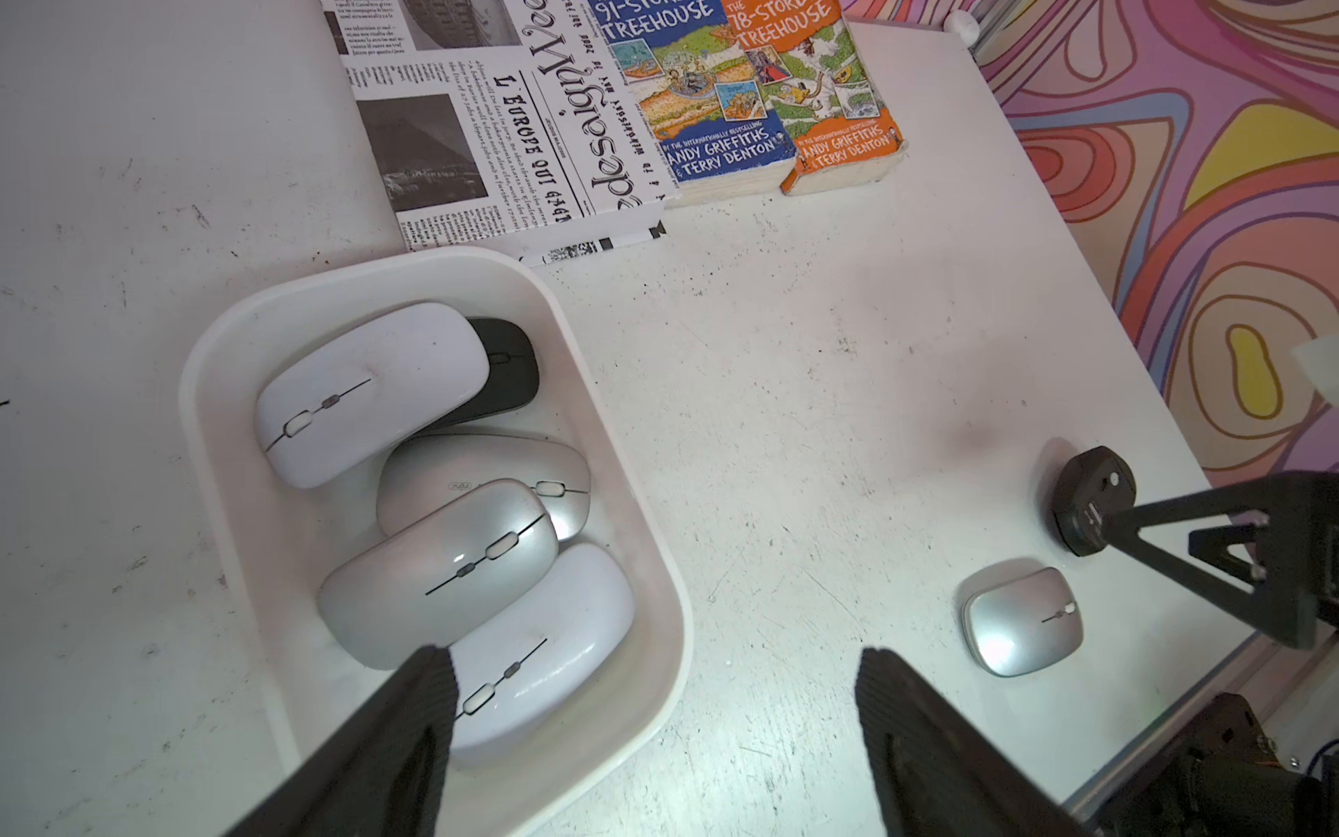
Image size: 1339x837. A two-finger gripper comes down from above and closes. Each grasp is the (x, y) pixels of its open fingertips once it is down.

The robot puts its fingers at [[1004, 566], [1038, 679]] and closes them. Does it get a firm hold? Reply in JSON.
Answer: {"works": true}

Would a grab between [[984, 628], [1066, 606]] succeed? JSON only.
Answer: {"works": false, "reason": "finger_hits_object"}

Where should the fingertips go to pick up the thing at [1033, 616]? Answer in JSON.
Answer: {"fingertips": [[995, 564], [1038, 683]]}

